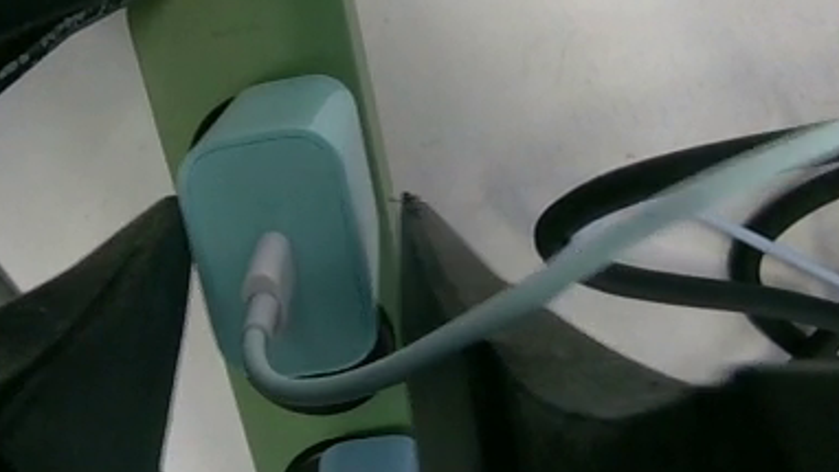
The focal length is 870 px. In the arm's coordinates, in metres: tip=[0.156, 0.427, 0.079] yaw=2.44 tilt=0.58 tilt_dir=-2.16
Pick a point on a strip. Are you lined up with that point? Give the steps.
Strip: at (262, 5)
Going straight down, the gripper lands at: (292, 217)
Error right in the image: about -0.010 m
Error up in the image: about 0.030 m
Image right, in the arm's axes = (cos(yaw), sin(yaw)) = (cos(2.44), sin(2.44)) = (-0.764, 0.645)
Image up, in the arm's axes = (-sin(yaw), cos(yaw)) = (-0.645, -0.764)
Move = error right * image right + error up * image up = -0.010 * (-0.764, 0.645) + 0.030 * (-0.645, -0.764) = (-0.012, -0.029) m
New position = tip + move = (0.156, 0.427) + (-0.012, -0.029) = (0.144, 0.398) m
Distance to move = sqrt((-0.012)^2 + (-0.029)^2) = 0.031 m
Lined up (within 0.02 m)? 0.031 >= 0.02, so no
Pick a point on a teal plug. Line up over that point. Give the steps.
Teal plug: at (280, 222)
Going straight down, the gripper lands at: (292, 217)
Error right in the image: about -0.002 m
Error up in the image: about 0.001 m
Image right, in the arm's axes = (cos(yaw), sin(yaw)) = (cos(2.44), sin(2.44)) = (-0.764, 0.645)
Image up, in the arm's axes = (-sin(yaw), cos(yaw)) = (-0.645, -0.764)
Move = error right * image right + error up * image up = -0.002 * (-0.764, 0.645) + 0.001 * (-0.645, -0.764) = (0.001, -0.002) m
New position = tip + move = (0.156, 0.427) + (0.001, -0.002) = (0.157, 0.425) m
Distance to move = sqrt(0.001^2 + (-0.002)^2) = 0.002 m
Lined up to begin with (within 0.02 m)? 0.002 < 0.02, so yes
